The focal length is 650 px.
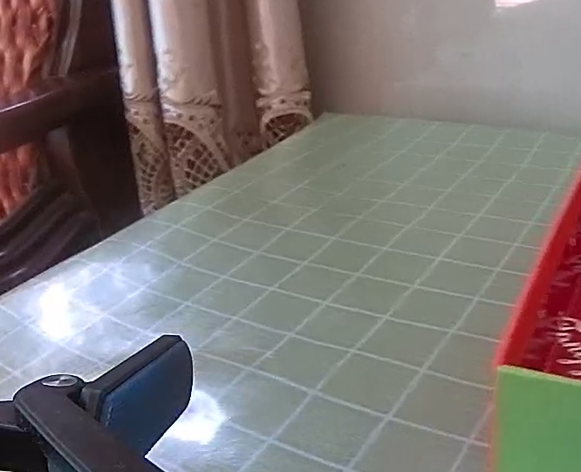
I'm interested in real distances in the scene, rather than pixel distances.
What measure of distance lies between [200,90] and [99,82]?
142mm

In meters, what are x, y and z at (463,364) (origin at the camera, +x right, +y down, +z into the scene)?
(0.074, 0.057, 0.274)

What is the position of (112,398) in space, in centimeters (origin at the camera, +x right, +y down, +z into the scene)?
(-3.1, 2.8, 10.6)

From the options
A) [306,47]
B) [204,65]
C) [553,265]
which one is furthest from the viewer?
[306,47]

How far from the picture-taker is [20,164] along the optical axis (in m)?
0.78

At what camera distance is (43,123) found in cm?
66.5

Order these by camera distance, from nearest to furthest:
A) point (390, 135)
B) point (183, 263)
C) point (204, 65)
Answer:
point (183, 263) → point (390, 135) → point (204, 65)

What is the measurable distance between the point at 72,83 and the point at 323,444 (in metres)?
0.57

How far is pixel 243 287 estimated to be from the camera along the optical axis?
36.3 cm

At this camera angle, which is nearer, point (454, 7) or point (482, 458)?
point (482, 458)

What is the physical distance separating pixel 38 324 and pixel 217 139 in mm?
364

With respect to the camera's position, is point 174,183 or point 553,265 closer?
point 553,265

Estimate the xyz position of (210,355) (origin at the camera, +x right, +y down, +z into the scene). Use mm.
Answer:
(-39, 57, 306)

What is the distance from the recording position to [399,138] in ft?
1.85

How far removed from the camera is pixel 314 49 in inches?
27.93

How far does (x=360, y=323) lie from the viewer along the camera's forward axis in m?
0.32

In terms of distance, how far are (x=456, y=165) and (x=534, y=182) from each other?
0.07 meters

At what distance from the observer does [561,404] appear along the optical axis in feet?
0.57

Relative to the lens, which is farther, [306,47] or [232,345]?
[306,47]

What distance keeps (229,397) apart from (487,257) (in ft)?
0.55

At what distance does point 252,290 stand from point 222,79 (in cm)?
36.9

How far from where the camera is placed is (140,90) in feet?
2.17

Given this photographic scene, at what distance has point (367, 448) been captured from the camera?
9.40 inches
